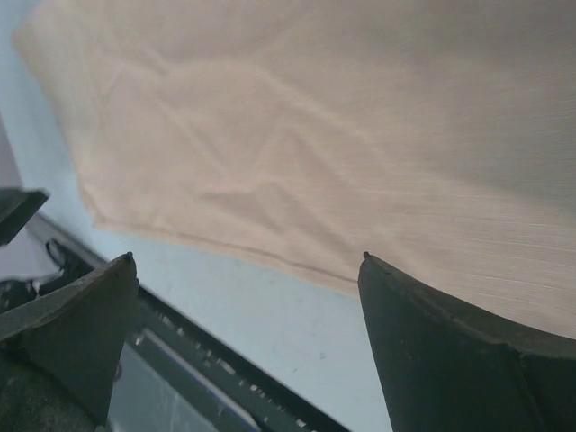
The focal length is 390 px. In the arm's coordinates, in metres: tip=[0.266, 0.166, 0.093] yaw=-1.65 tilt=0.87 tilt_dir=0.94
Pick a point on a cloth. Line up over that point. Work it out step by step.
Cloth: at (300, 132)
Going straight down, the gripper lands at: (360, 197)
Error right in the picture: about -0.041 m
Error up in the picture: about 0.026 m
Picture right, in the arm's axes = (cos(yaw), sin(yaw)) = (cos(-1.65), sin(-1.65)) = (-0.079, -0.997)
Picture up, in the arm's axes = (-sin(yaw), cos(yaw)) = (0.997, -0.079)
Move = error right * picture right + error up * picture up = -0.041 * (-0.079, -0.997) + 0.026 * (0.997, -0.079) = (0.029, 0.039) m
Target = tip + move = (0.266, 0.166) + (0.029, 0.039) = (0.295, 0.205) m
Length of the move = sqrt(0.029^2 + 0.039^2) = 0.049 m
Lined up before the move (within 0.02 m)? 0.049 >= 0.02, so no
